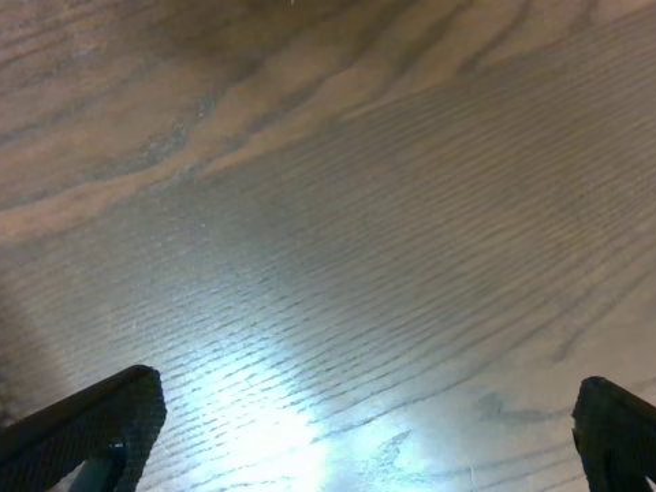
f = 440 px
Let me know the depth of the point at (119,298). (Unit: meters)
0.236m.
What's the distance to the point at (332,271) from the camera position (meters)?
0.240m.
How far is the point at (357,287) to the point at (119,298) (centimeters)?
12.3cm.
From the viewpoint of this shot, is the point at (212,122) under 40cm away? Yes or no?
Yes.
